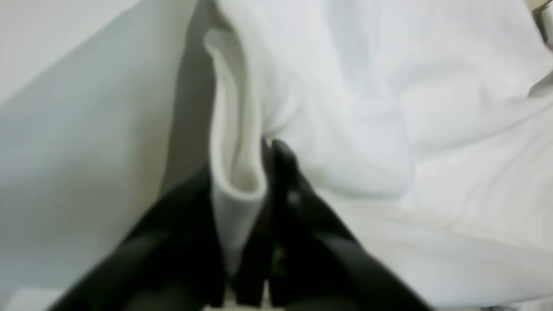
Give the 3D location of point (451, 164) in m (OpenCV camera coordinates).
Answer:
(0.139, 0.008, 0.319)

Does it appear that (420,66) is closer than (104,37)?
No

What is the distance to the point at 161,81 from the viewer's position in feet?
0.670

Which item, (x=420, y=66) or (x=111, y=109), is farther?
(x=420, y=66)

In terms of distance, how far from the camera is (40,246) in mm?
168

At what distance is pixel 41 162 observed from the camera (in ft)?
0.560

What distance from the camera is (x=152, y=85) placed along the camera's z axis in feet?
0.661

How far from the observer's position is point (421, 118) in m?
0.295

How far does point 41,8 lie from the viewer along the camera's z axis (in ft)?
0.574

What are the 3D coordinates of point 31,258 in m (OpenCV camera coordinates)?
(-0.111, 0.047, 0.166)

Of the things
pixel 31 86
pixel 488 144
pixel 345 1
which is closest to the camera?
pixel 31 86

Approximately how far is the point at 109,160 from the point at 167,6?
0.287 ft

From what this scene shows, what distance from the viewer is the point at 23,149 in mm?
167

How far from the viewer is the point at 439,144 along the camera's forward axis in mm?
310

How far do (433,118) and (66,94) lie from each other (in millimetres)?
251

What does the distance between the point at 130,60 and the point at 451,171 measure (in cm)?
25.3

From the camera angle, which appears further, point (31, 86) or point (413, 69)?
point (413, 69)

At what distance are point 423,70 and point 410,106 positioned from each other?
0.031m

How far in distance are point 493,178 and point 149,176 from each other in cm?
30.0

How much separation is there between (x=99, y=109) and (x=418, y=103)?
0.719 ft

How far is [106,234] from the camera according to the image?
18.4cm

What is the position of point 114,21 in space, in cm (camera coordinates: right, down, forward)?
(-8.1, -6.6, 19.3)

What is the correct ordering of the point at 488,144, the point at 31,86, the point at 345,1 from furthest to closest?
1. the point at 488,144
2. the point at 345,1
3. the point at 31,86
